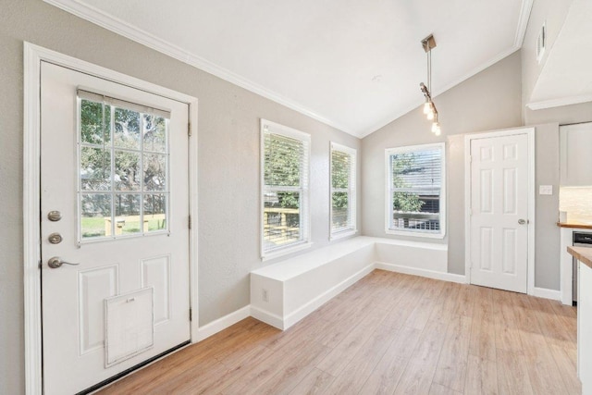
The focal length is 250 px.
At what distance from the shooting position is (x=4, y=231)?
1.42 metres

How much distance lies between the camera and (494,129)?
3.78 metres

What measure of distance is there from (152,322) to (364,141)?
4.47 meters

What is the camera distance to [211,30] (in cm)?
207

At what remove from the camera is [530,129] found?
3246 millimetres

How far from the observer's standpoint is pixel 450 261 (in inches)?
151

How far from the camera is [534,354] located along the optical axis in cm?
208

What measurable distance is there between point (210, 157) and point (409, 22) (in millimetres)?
2491

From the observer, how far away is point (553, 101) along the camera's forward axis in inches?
123

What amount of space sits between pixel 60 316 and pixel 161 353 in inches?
31.5

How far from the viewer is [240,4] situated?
6.39 ft

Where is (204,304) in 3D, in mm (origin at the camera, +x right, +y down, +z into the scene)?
(-843, 993, 2350)

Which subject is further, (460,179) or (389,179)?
(389,179)

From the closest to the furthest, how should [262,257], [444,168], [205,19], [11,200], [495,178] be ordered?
[11,200]
[205,19]
[262,257]
[495,178]
[444,168]

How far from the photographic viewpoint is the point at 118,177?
1.84 meters

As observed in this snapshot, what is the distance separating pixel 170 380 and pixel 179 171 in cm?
158

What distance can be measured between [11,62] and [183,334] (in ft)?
7.18

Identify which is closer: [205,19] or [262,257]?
[205,19]

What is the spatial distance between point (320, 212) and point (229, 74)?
7.41 ft

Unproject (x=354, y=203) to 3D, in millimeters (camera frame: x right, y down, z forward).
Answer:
(1122, 124, 4852)

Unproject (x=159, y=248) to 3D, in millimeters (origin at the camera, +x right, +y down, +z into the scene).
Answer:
(-1106, 412, 2059)

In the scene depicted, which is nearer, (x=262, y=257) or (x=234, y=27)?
(x=234, y=27)

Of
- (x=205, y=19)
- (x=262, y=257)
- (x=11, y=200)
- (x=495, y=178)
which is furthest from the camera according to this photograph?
(x=495, y=178)
